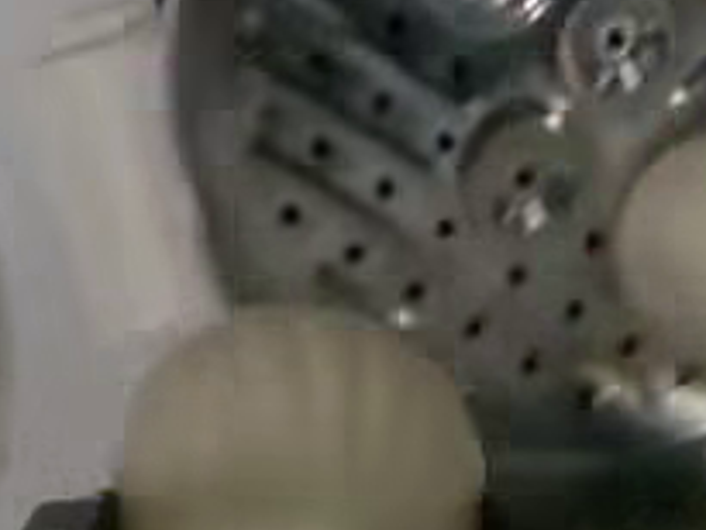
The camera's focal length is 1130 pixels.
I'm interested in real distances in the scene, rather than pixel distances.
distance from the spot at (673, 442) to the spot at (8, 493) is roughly 12 inches
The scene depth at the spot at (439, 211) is 15 inches.
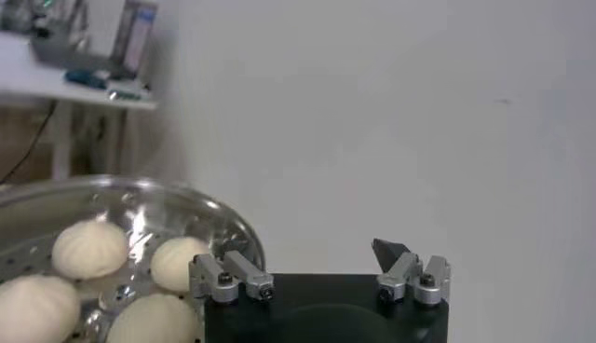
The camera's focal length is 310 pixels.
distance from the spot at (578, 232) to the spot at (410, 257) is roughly 9 inches
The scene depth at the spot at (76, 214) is 16 inches.
